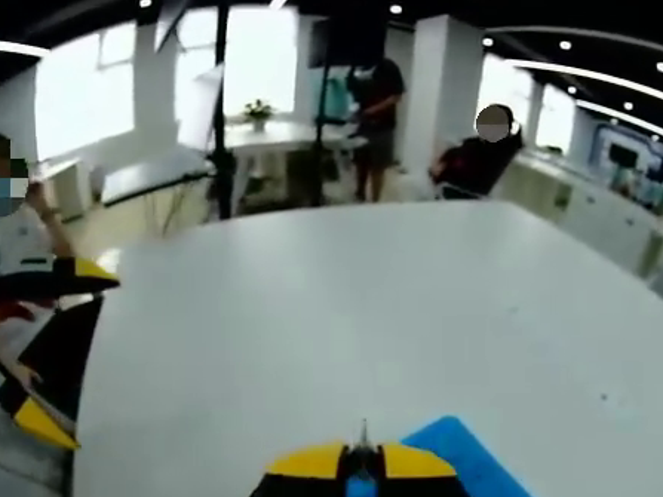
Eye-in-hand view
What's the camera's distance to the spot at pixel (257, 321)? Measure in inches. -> Roughly 15.5 in.
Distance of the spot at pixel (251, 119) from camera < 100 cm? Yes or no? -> No
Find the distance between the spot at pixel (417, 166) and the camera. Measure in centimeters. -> Somewhere near 391.2 cm.
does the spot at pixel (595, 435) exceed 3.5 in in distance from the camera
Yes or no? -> Yes
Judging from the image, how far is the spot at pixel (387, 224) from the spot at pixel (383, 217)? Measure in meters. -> It's about 0.046 m.
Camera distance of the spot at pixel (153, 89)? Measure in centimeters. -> The spot at pixel (153, 89) sits about 299.5 cm away.
